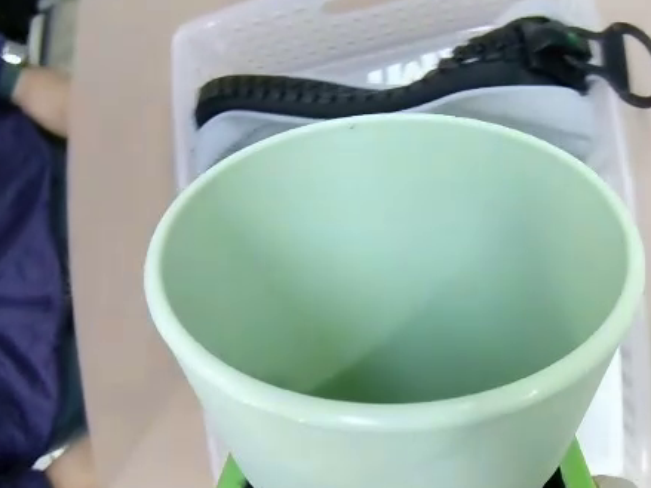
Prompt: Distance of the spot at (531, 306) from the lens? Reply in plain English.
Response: From where the picture was taken, the spot at (531, 306) is about 11.4 cm away.

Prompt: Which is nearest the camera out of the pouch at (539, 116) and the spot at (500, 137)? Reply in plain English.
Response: For the pouch at (539, 116) versus the spot at (500, 137), closer to the camera is the spot at (500, 137).

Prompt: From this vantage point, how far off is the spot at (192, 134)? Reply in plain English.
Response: The spot at (192, 134) lies at roughly 27.5 cm from the camera.

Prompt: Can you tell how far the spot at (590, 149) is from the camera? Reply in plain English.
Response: The spot at (590, 149) lies at roughly 20.6 cm from the camera.

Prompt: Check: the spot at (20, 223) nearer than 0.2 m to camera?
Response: no

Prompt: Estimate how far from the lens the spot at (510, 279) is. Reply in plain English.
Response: The z-distance from the camera to the spot at (510, 279) is 11.8 cm.

